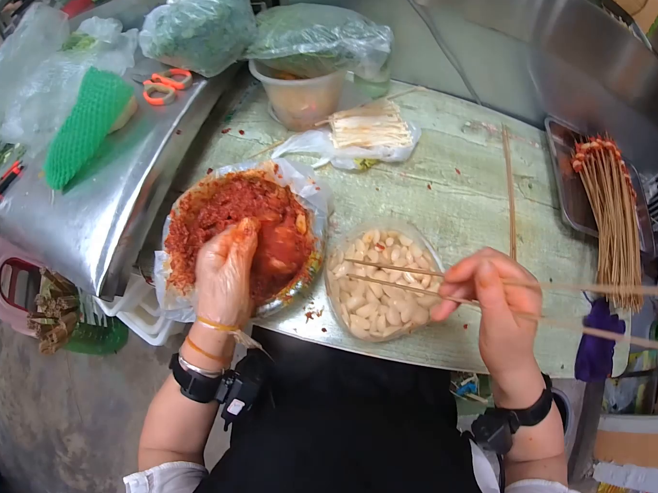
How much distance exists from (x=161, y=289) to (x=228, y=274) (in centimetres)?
14.3

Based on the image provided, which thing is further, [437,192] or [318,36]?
[437,192]

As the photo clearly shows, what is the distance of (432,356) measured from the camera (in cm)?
38.5

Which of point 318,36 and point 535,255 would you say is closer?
point 318,36

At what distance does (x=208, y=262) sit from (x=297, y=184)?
0.496 feet

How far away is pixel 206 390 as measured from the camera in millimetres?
279

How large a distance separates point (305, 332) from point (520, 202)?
44.4 centimetres

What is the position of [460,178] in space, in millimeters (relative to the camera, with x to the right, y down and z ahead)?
(234, -118, 480)

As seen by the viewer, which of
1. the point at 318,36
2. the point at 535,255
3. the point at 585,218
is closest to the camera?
the point at 318,36

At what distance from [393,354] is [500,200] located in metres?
0.328

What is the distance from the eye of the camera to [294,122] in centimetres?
48.2

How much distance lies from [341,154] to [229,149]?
0.207 meters

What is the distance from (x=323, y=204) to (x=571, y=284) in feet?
1.564

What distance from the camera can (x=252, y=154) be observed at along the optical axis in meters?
0.492

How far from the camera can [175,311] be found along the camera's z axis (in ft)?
1.160

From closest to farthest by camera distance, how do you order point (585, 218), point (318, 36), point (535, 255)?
point (318, 36)
point (535, 255)
point (585, 218)

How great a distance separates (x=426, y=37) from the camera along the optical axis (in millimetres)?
507

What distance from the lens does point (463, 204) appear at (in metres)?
0.462

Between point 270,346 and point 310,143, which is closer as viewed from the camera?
point 310,143

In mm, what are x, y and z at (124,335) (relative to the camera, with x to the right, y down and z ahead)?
(-740, 334, 856)

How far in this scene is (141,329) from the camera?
2.224 feet

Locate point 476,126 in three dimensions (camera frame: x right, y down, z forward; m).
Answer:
(0.308, -0.248, 0.525)

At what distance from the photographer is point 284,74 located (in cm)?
45.9
